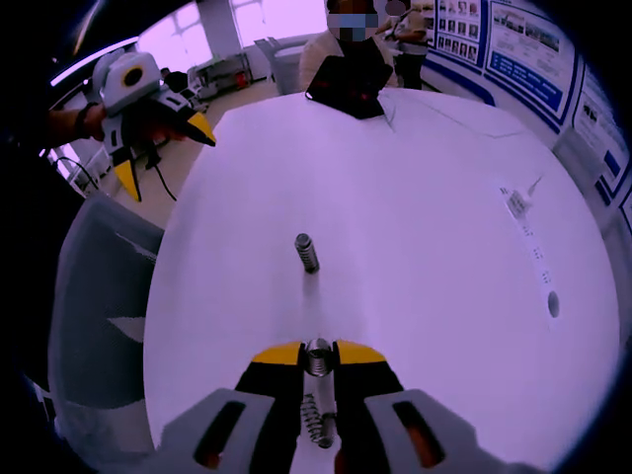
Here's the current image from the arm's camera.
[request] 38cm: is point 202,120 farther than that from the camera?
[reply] no
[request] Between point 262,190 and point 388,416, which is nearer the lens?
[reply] point 388,416
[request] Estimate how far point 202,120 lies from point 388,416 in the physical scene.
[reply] 27.0cm
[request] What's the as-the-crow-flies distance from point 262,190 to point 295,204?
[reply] 6.4cm
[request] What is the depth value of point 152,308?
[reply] 20.9cm
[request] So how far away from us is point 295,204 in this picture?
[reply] 26.7cm
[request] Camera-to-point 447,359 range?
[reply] 15.2cm
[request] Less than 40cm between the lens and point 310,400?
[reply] yes
